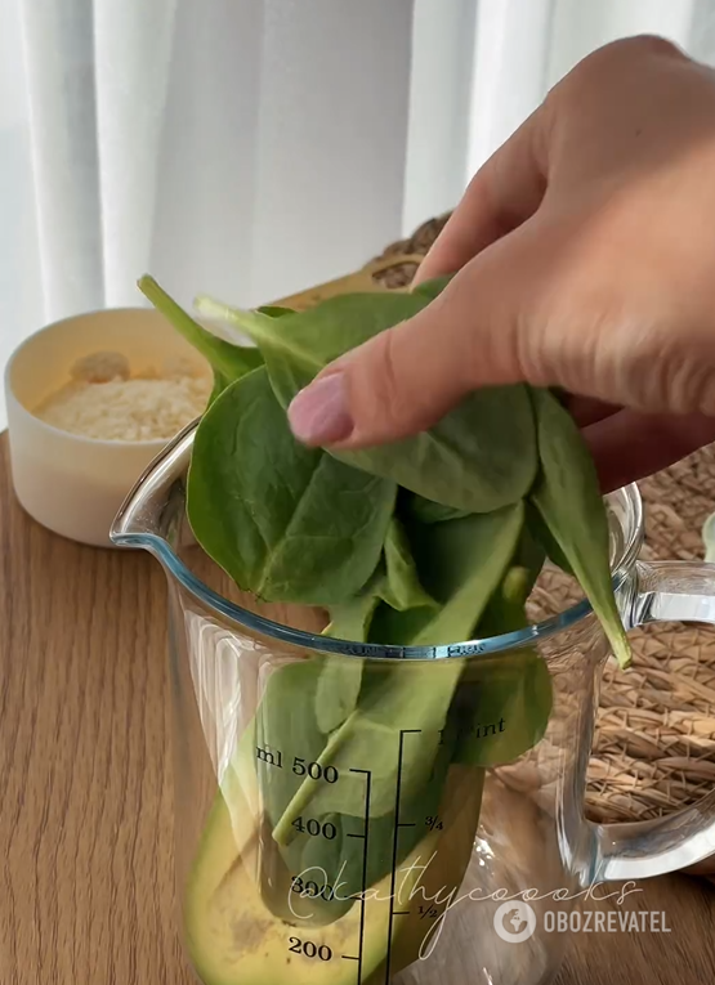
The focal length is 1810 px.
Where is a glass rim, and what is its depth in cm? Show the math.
Pixel: (318, 641)
Endpoints: (114, 541), (589, 614)
Apparent span = sqrt((589 - 114)**2 + (614 - 541)**2) = 481 px
True span ~ 10.6 cm
Depth = focal length * true span / apparent span = 1810 * 10.6 / 481 = 39.9 cm
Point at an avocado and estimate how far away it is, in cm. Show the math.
Pixel: (296, 941)
Endpoints: (186, 926), (467, 864)
Apparent span = sqrt((467 - 186)**2 + (926 - 864)**2) = 288 px
True span ~ 6.9 cm
Depth = focal length * true span / apparent span = 1810 * 6.9 / 288 = 43.4 cm
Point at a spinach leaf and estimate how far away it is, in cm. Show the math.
Pixel: (423, 460)
Endpoints: (204, 298), (528, 488)
Apparent span = sqrt((528 - 204)**2 + (488 - 298)**2) = 376 px
True span ~ 8.0 cm
Depth = focal length * true span / apparent span = 1810 * 8.0 / 376 = 38.5 cm
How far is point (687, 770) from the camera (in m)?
0.510
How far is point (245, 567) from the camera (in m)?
0.398
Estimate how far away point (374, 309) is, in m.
0.397
